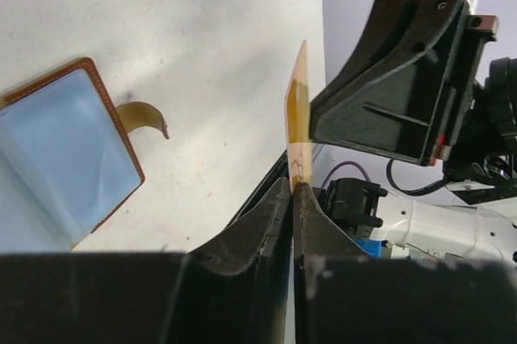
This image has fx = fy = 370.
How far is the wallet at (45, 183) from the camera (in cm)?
21.8
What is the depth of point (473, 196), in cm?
33.6
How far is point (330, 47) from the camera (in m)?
0.745
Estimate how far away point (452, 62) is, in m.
0.217
